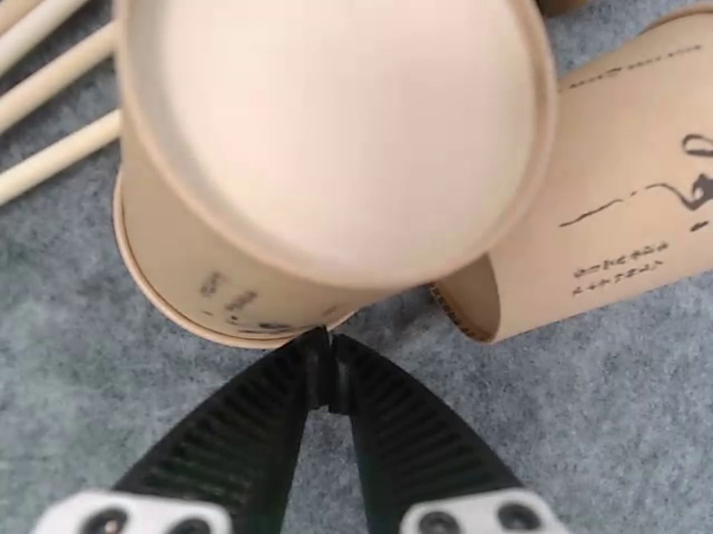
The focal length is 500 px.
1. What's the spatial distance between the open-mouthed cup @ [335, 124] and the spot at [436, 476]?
A string stretched from the open-mouthed cup @ [335, 124] to the spot at [436, 476] would measure 0.060 meters.
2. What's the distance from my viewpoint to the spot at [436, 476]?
From the lens, the spot at [436, 476] is about 0.085 meters away.
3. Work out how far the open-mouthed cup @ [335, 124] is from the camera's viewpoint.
Along the camera's viewing axis, the open-mouthed cup @ [335, 124] is 0.065 meters out.
